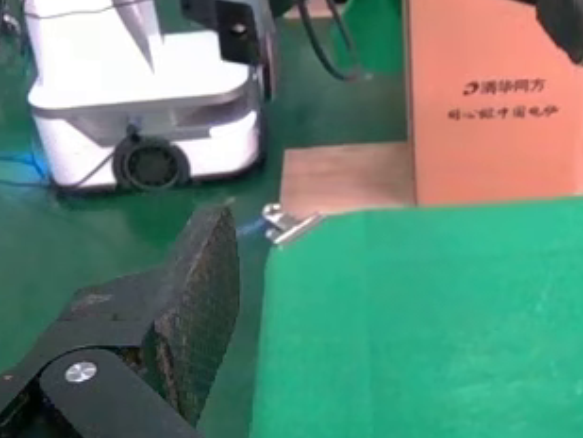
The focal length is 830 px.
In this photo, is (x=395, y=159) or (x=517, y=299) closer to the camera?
(x=517, y=299)

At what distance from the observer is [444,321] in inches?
32.79

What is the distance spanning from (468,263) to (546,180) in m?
1.078

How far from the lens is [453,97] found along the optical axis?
176.4 cm

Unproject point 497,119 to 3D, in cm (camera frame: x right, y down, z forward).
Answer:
(46.2, -22.2, 179.5)

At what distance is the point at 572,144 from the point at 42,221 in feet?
4.781

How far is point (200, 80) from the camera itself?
2.286m

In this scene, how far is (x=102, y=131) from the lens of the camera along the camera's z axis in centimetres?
231.7

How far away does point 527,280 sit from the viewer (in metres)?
0.869

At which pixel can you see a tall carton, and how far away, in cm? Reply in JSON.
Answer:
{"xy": [497, 78], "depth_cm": 173.5}

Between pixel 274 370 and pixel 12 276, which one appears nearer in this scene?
pixel 274 370

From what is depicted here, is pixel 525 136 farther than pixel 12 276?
No

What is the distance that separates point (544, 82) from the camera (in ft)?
5.692

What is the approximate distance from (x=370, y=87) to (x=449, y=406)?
2119 mm

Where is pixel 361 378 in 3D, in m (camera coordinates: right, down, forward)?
(0.069, 0.151, 0.789)

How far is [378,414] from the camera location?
747mm

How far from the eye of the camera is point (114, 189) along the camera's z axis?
2.475 metres

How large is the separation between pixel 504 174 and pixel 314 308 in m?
1.125
